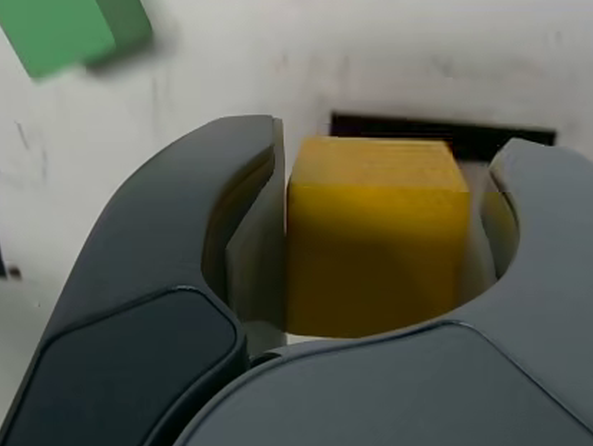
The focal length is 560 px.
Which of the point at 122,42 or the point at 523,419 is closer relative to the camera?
the point at 523,419

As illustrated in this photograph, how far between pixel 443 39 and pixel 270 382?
190 mm

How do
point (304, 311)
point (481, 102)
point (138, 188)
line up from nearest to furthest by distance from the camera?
point (138, 188), point (304, 311), point (481, 102)

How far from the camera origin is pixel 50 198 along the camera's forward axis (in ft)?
0.894

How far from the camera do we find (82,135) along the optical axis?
0.255 m

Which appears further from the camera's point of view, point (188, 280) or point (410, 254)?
point (410, 254)

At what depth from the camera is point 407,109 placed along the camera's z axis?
23.3cm

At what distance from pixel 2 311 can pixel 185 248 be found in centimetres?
27.7

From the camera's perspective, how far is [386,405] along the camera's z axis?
6.0 centimetres

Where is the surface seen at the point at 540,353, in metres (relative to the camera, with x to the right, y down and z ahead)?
(0.027, 0.014, 0.064)

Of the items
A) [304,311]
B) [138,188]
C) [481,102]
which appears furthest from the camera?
[481,102]

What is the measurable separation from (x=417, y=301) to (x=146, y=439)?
69 mm

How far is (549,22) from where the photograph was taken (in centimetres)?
21.2

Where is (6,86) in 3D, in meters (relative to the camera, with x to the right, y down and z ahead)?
(-0.134, -0.063, 0.248)

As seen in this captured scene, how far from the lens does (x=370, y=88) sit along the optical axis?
23.1 centimetres

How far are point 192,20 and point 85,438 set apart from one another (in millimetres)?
197

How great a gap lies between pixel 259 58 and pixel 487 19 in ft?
0.297

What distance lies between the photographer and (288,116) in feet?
0.788

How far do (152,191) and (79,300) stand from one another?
0.024 meters

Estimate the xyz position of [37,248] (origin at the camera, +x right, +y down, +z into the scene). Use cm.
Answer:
(-13.6, 1.4, 28.7)

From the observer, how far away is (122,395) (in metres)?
0.065

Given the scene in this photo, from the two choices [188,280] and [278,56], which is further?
[278,56]

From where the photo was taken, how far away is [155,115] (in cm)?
24.6
